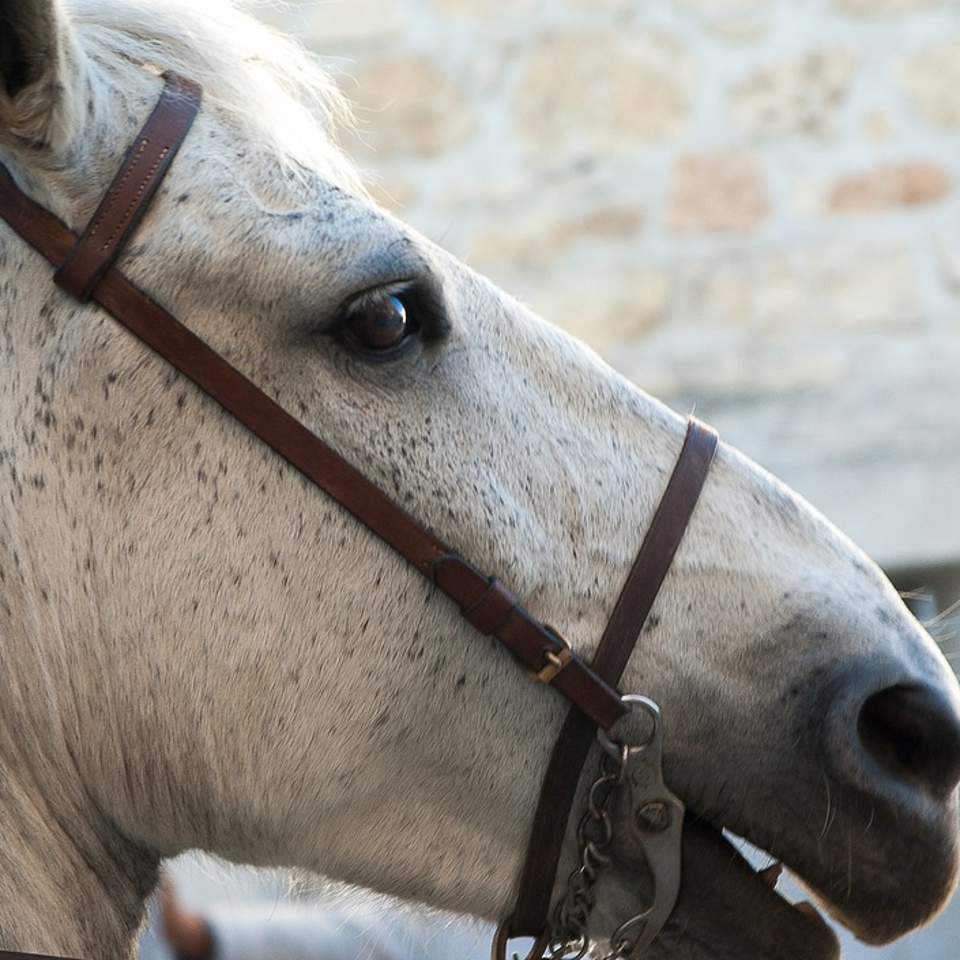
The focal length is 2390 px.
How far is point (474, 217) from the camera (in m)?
3.262
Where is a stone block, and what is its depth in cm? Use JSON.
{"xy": [603, 91], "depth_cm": 325.4}
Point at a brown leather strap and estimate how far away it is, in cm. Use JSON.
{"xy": [275, 425], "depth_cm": 140.6}
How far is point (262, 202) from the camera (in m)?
1.427
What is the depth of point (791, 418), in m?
3.280
